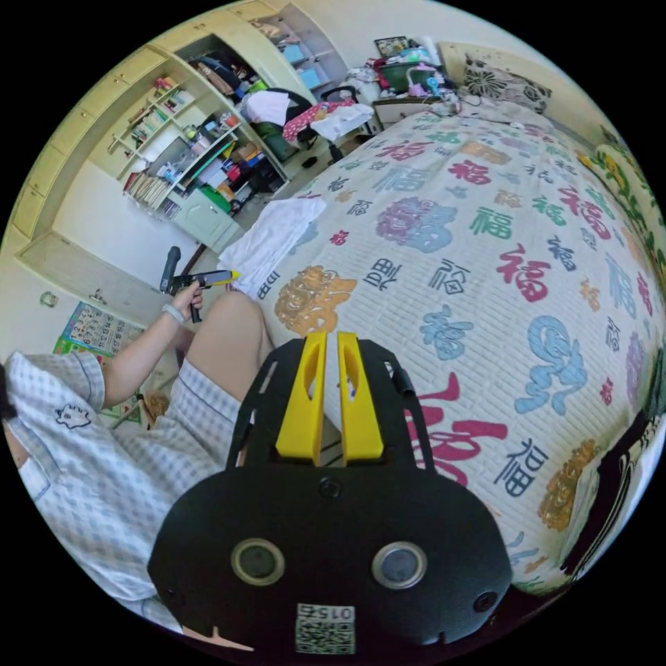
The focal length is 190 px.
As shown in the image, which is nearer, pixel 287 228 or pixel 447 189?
pixel 447 189

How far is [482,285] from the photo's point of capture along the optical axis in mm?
289

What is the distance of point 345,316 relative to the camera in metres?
0.395

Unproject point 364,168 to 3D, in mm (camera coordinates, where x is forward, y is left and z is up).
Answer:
(557, -125, 617)

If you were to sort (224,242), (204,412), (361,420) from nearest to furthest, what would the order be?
(361,420) < (204,412) < (224,242)

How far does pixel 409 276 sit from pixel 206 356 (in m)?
0.469

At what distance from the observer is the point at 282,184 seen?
182.4cm

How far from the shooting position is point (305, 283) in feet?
1.558

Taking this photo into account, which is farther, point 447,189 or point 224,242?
point 224,242

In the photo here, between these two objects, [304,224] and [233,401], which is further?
[304,224]

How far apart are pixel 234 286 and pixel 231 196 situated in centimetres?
221.8

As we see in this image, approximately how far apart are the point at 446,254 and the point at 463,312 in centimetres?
13.2

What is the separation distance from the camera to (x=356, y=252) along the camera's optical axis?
437mm

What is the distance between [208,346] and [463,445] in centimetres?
53.5

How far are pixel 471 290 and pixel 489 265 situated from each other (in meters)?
0.075

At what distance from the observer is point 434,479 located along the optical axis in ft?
0.143

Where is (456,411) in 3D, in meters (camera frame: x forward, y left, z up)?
(0.255, -0.198, -0.118)

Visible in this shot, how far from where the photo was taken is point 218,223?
1748 mm

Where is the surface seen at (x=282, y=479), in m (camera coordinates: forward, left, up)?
(0.045, 0.014, -0.040)

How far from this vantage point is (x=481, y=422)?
0.761 feet

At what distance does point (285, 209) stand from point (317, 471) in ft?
2.422

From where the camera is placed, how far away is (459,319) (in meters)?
0.294

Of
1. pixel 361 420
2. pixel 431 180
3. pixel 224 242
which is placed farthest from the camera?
pixel 224 242
